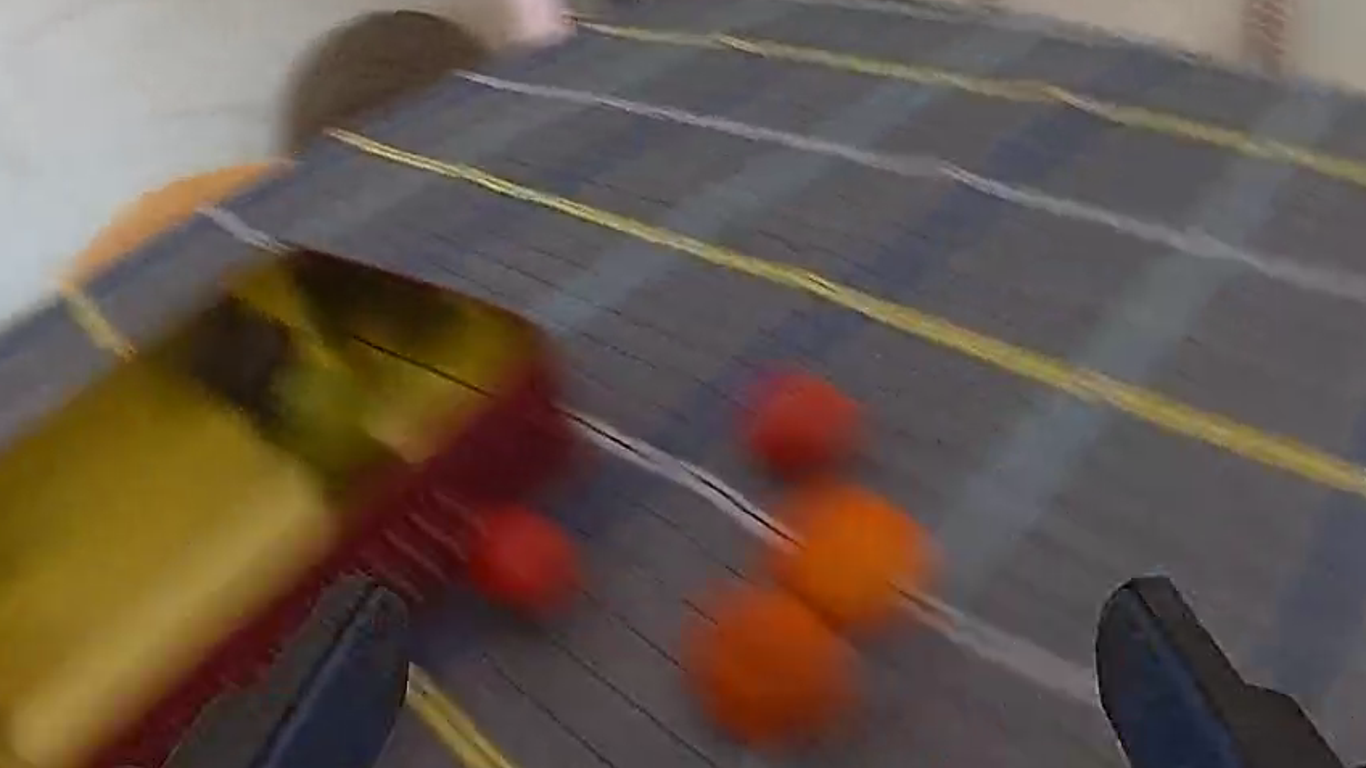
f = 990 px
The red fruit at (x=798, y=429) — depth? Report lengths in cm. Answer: 29.5
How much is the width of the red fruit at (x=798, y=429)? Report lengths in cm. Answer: 3.4
